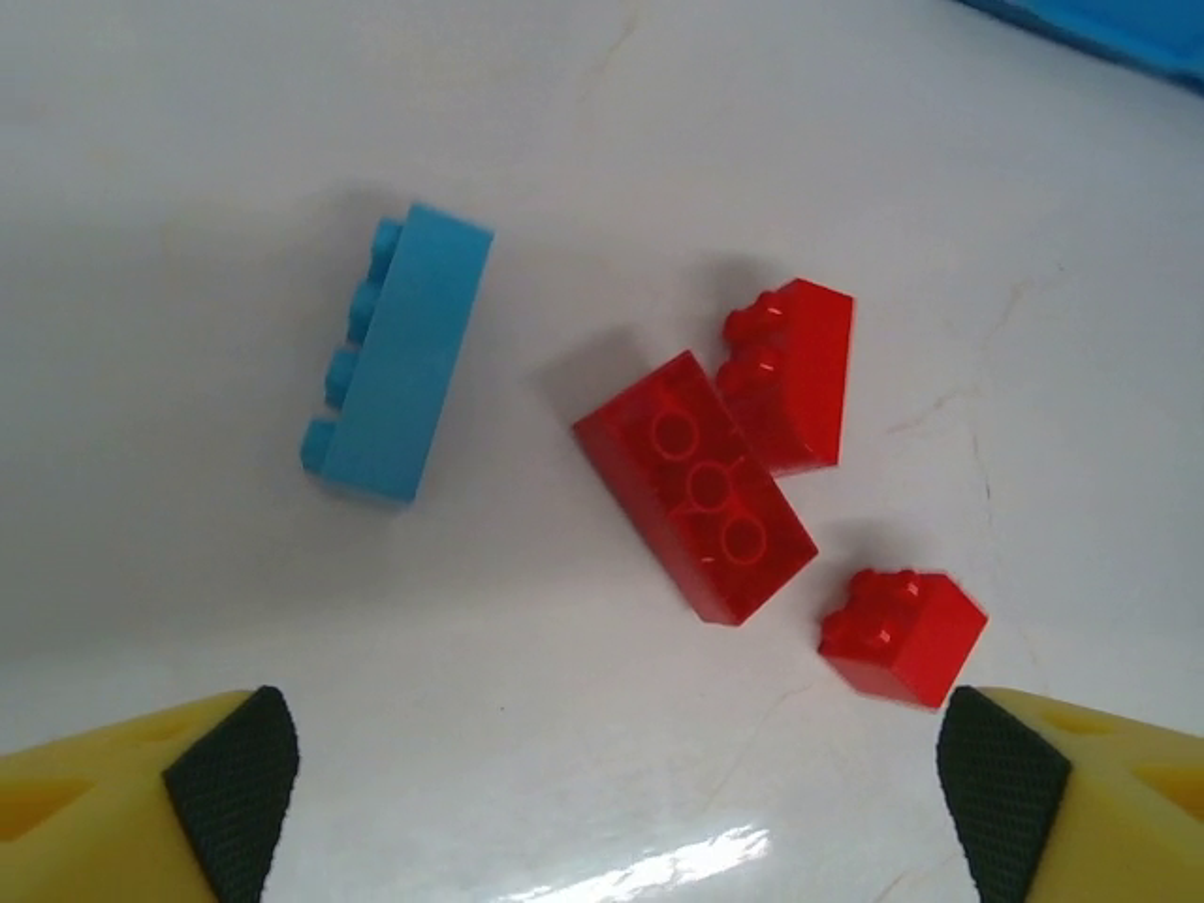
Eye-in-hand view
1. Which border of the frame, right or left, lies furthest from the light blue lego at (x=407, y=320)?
right
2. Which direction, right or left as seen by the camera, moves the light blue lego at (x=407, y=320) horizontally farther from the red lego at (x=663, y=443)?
left
